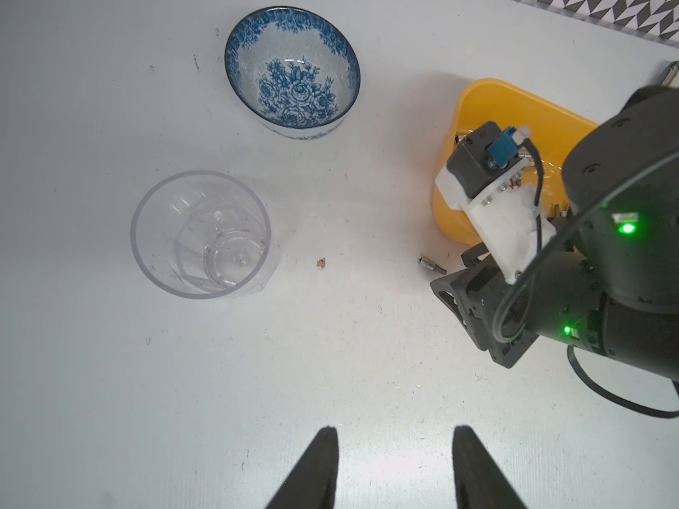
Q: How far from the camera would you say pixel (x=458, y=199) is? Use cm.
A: I'd say 19.3 centimeters.
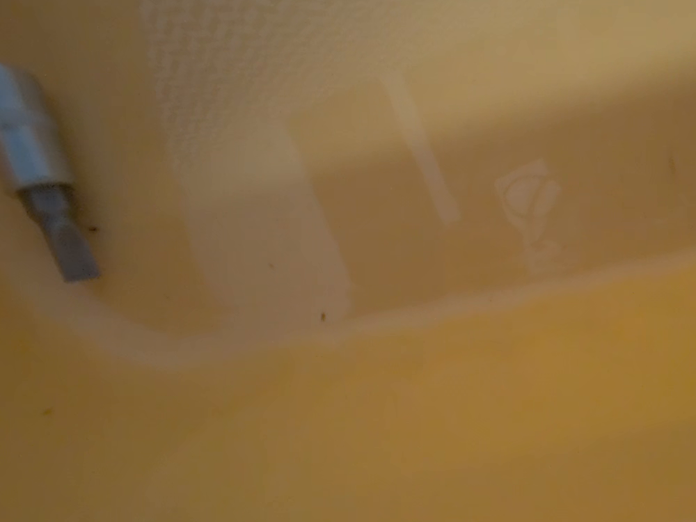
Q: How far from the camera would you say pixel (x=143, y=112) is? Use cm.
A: I'd say 9.7 centimeters.
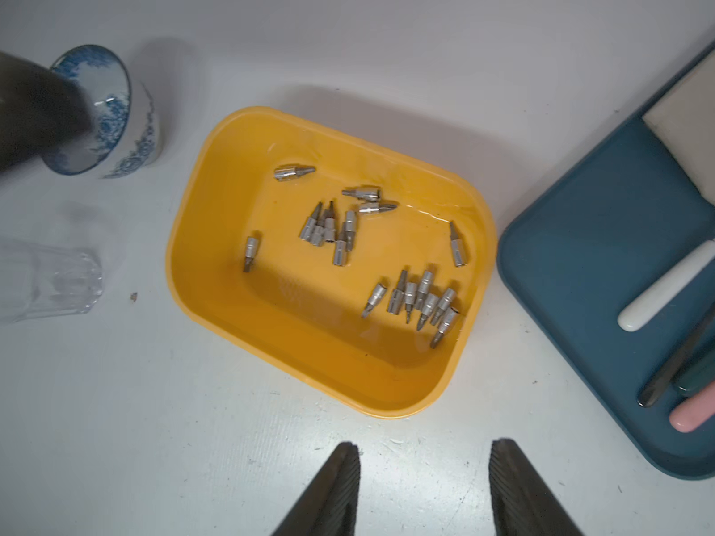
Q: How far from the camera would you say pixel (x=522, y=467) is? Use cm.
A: I'd say 6.9 centimeters.
